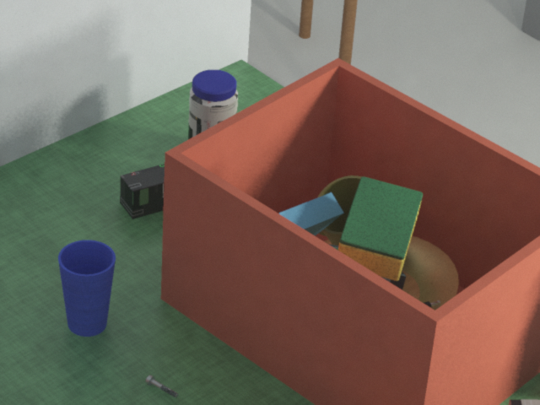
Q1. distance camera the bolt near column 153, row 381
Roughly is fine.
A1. around 2.0 meters

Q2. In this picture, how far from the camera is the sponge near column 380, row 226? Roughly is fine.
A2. around 2.0 meters

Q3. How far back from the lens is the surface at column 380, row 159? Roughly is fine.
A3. around 2.2 meters

